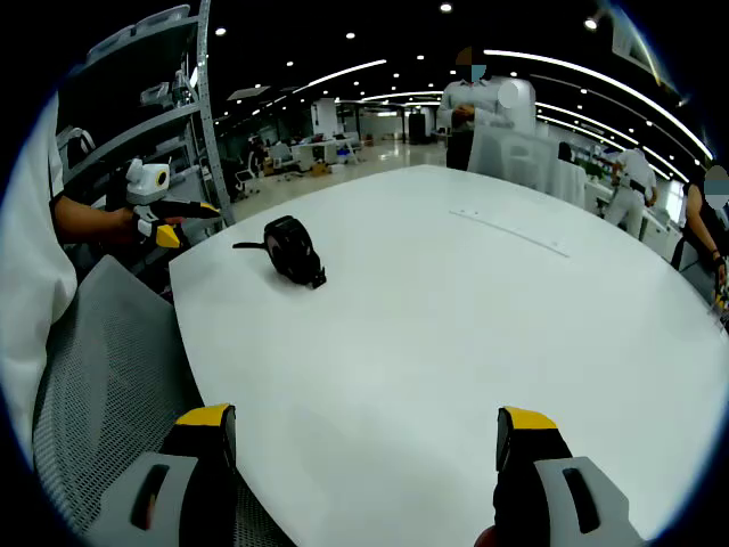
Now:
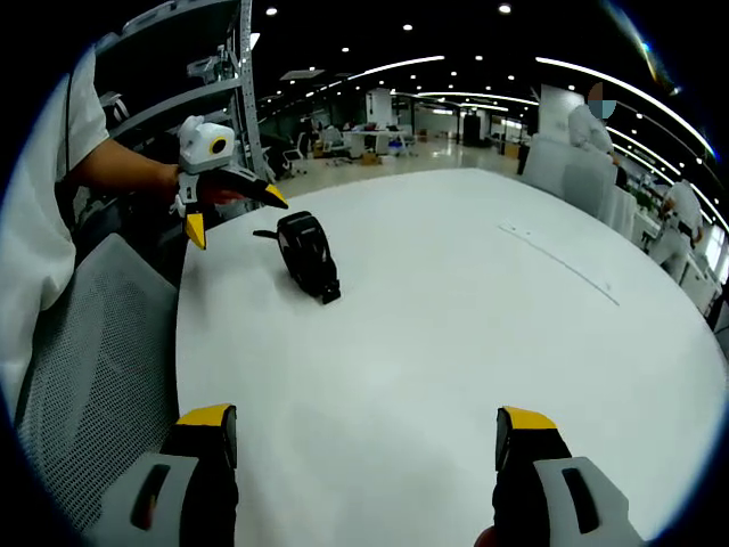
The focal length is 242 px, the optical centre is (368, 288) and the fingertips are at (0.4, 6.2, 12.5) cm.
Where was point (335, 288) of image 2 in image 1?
[321, 274]
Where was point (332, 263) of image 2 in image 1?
[315, 255]
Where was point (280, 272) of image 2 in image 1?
[268, 271]
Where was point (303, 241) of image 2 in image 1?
[292, 238]
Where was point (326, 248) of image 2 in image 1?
[309, 244]
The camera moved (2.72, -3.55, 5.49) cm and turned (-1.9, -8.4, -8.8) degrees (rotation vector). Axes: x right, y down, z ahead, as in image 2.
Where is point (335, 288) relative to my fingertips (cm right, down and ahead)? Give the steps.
Match in image 1: (321, 274)
Lens distortion: small
Corrected for the turn = (321, 274) rotated by (1.9, 8.4, 8.8) degrees = (360, 262)
Disparity in y = 262 - 288 = -26 px
Pixels from centre = 262 - 288 = -26 px
Depth = (focal length * move down - pixels from centre * move ahead) / disparity = (242 * (-3.55) - (-26) * 5.49) / (-26) = (-859.1 - (-142.74)) / (-26) = -716.36 / (-26) = 27.6 cm
Right of the camera = (x - centre x) * depth / focal length = (335 - 368) * 27.6 / 242 = -3.8 cm
Down from the camera = (y - centre y) * depth / focal length = (288 - 288) * 27.6 / 242 = 0.0 cm
From the fingertips = (right, down, depth) - fingertips = (-3.8, 0.0, 27.6) - (0.4, 6.2, 12.5) = (-4.2, -6.2, 15.1) cm
Is that point where the fingertips would close? no
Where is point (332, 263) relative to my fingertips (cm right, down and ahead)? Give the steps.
Match in image 1: (315, 255)
Lens distortion: small
Corrected for the turn = (315, 255) rotated by (1.9, 8.4, 8.8) degrees = (357, 243)
Disparity in x = 357 - 332 = 25 px
Pixels from centre = 357 - 368 = -11 px
Depth = (focal length * move right - pixels from centre * move ahead) / disparity = (242 * 2.72 - (-11) * 5.49) / 25 = (658.24 - (-60.39)) / 25 = 718.63 / 25 = 28.7 cm
Right of the camera = (x - centre x) * depth / focal length = (332 - 368) * 28.7 / 242 = -4.3 cm
Down from the camera = (y - centre y) * depth / focal length = (263 - 288) * 28.7 / 242 = -3.0 cm
From the fingertips = (right, down, depth) - fingertips = (-4.3, -3.0, 28.7) - (0.4, 6.2, 12.5) = (-4.7, -9.2, 16.2) cm
Is that point where the fingertips would close? no
